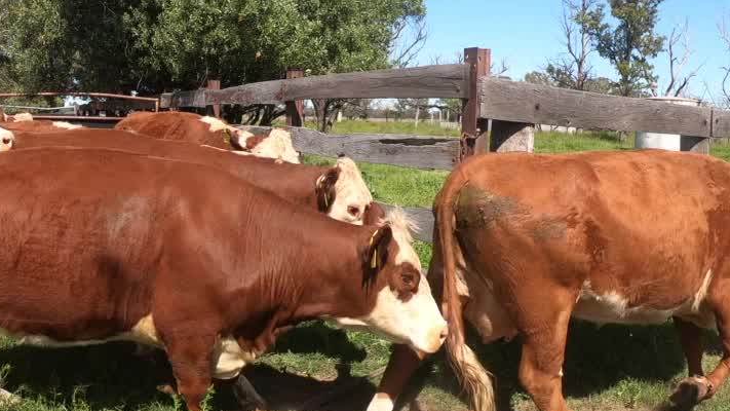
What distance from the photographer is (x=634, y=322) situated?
487 cm

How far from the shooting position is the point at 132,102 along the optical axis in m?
15.2

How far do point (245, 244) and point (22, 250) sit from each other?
1.18 metres

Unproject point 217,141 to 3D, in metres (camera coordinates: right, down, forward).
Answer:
(-1.64, -0.71, 8.34)

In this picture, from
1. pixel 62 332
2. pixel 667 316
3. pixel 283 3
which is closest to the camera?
pixel 62 332

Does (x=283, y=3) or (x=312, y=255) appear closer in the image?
(x=312, y=255)

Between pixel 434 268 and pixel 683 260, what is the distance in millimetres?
1487

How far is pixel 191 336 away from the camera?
4.07 metres

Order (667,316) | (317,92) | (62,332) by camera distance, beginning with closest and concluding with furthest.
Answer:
1. (62,332)
2. (667,316)
3. (317,92)

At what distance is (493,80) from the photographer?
5.04 metres

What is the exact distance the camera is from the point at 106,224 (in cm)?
404

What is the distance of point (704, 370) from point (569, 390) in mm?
1241

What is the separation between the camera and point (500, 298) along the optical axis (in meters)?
4.33

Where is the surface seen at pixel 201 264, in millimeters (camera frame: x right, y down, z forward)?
(-878, 316, 4052)

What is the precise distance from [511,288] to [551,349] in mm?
405

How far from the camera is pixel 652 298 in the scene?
15.2 feet

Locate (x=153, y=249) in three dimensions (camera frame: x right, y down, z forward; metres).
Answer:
(-1.14, 0.23, 4.04)

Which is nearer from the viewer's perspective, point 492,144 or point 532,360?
point 532,360

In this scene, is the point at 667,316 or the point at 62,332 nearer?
the point at 62,332

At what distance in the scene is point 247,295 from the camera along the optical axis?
4.17m

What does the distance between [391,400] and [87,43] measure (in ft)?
43.0

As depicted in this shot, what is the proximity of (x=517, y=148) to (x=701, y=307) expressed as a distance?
1.58 m

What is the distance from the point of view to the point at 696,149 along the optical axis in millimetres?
6697
